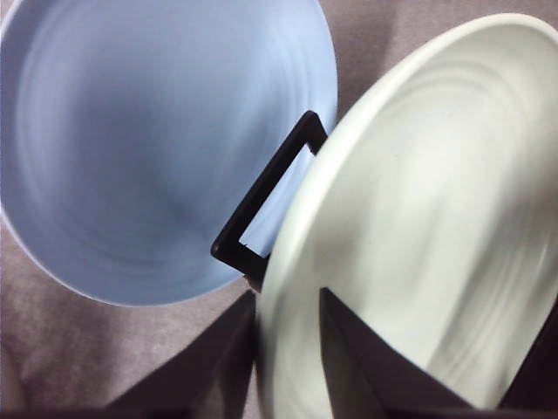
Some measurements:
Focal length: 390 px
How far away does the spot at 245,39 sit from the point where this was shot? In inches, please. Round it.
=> 9 in
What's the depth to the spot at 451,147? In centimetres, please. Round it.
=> 16 cm
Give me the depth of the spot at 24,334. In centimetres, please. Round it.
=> 33 cm
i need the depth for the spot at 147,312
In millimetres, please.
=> 309 mm
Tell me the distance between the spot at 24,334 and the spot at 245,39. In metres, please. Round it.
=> 0.30 m
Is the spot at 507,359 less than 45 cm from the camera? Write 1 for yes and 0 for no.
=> 1
